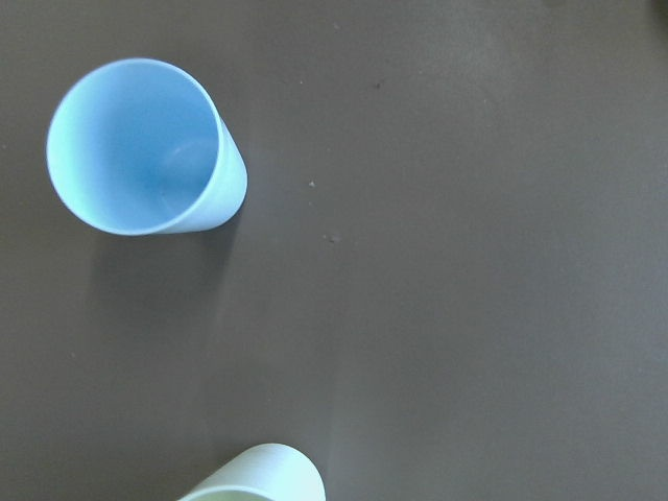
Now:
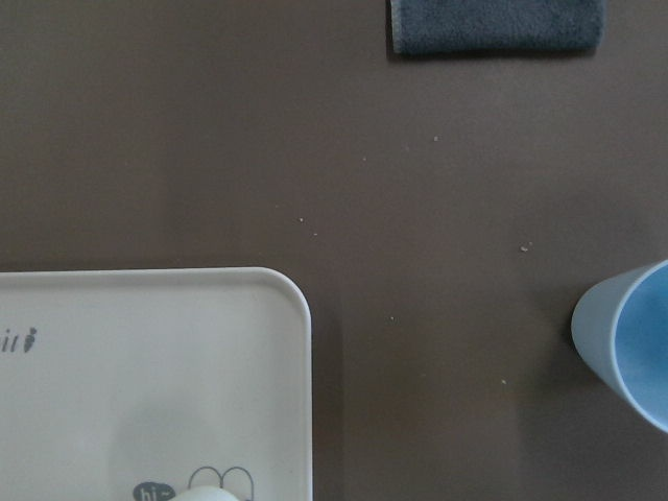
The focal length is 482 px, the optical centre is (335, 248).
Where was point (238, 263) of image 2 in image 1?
out of view
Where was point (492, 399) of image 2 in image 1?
[75, 233]
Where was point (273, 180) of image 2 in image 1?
out of view
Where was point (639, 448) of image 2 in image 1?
[192, 294]
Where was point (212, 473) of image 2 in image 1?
out of view
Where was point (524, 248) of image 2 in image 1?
hidden
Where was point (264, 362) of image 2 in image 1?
out of view
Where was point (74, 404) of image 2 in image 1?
out of view
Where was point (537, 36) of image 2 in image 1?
out of view
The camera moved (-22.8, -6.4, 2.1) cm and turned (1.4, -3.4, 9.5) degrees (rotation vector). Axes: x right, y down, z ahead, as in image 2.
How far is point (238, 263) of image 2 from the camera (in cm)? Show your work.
In image 1: out of view, so can't triangulate
Depth ≈ 30.8 cm
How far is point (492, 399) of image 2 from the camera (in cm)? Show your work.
In image 1: (75, 233)
Lens distortion: small
Without the rotation = (75, 233) rotated by (-1.4, 3.4, -9.5) degrees = (113, 285)
Disparity in x = 113 − 492 = -379 px
Pixels from centre = 113 − 335 = -222 px
Depth = (focal length × move right − pixels from centre × move ahead) ÷ disparity = (482 × (-22.8) − (-222) × 2.1) ÷ (-379) = (-10989.6 − (-466.2)) ÷ (-379) = -10523.4 ÷ (-379) = 27.8 cm
